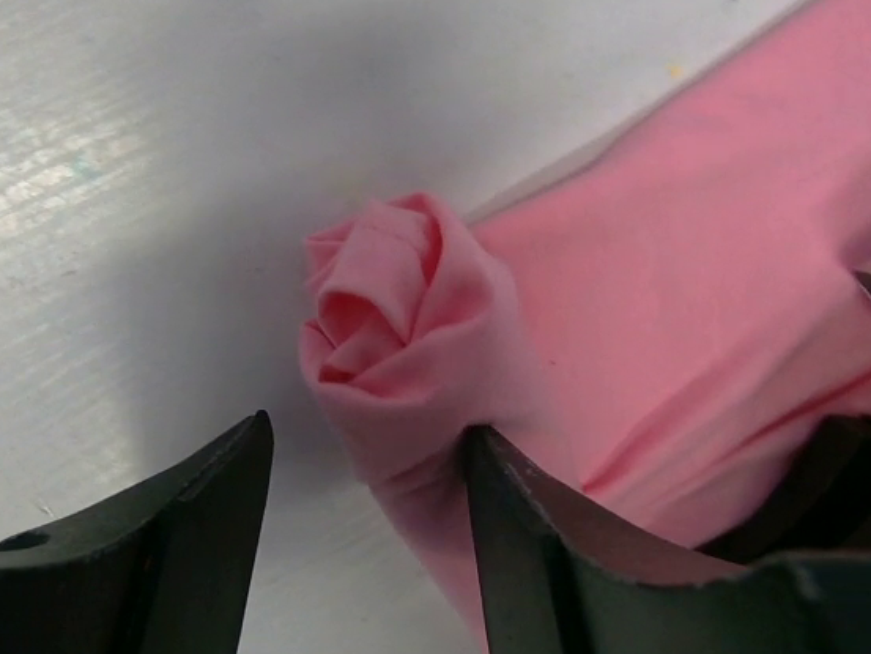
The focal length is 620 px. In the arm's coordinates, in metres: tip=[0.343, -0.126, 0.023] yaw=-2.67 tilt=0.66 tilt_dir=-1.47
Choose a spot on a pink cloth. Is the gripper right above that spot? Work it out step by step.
Pink cloth: pixel (682, 309)
Spot straight below the gripper: (366, 433)
Gap right in the image ≈ 0.097 m
Gap up in the image ≈ 0.023 m
Image right, in the arm's axes = (cos(yaw), sin(yaw)) = (cos(-2.67), sin(-2.67)) = (-0.891, -0.454)
Image up, in the arm's axes = (-sin(yaw), cos(yaw)) = (0.454, -0.891)
Move = gap right · image right + gap up · image up = 0.097 · (-0.891, -0.454) + 0.023 · (0.454, -0.891) = (-0.076, -0.065) m
Target = tip + move = (0.343, -0.126) + (-0.076, -0.065) = (0.267, -0.191) m
Length of the move = √((-0.076)² + (-0.065)²) = 0.100 m
Lined up (within 0.02 m)? 0.100 ≥ 0.02, so no
